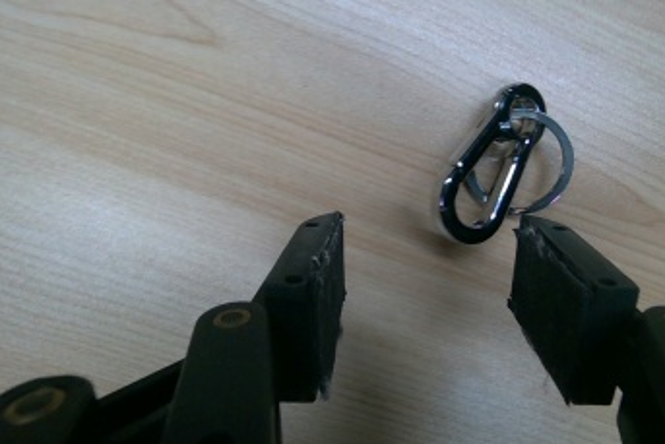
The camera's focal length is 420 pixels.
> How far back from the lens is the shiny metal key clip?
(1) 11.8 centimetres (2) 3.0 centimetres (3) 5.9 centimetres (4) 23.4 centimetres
1
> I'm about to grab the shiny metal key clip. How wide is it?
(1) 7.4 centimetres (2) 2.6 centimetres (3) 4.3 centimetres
3
